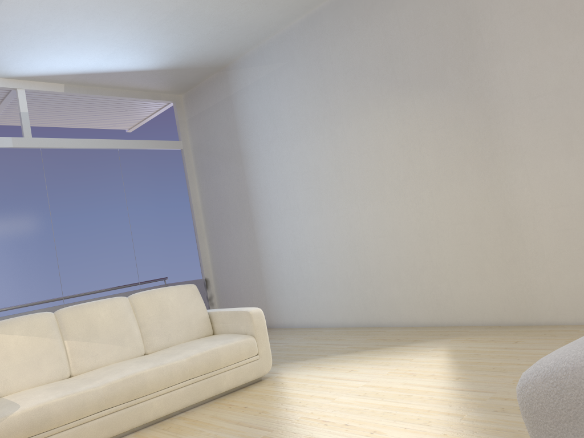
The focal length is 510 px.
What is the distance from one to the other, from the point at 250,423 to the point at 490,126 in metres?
3.11

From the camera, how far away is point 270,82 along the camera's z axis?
247 inches

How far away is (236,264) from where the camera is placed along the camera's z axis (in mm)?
7102

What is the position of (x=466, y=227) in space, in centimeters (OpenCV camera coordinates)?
(159, 8, 460)

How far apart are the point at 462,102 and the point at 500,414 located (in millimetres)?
2882

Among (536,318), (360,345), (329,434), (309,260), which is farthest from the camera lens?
(309,260)

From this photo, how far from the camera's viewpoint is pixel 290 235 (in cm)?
627

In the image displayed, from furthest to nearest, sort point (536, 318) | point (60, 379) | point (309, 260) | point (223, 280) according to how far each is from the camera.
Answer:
point (223, 280)
point (309, 260)
point (536, 318)
point (60, 379)

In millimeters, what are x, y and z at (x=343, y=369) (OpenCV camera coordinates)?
(399, 1166, 3908)

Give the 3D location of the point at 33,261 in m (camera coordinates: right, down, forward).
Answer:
(-3.04, 0.50, 5.95)

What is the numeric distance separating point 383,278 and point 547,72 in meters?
2.45

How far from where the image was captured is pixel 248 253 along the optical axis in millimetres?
6896

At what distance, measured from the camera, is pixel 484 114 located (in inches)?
173

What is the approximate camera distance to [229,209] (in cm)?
711

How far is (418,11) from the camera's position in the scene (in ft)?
15.6

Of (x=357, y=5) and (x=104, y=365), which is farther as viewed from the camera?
(x=357, y=5)

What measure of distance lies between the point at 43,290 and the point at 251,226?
104 inches

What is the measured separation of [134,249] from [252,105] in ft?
8.18

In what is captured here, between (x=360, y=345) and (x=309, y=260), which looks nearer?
(x=360, y=345)

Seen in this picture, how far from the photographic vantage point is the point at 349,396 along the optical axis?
3235mm

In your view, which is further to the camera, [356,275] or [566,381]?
[356,275]

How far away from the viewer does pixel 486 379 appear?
3.08 meters

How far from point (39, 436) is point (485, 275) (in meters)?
3.63
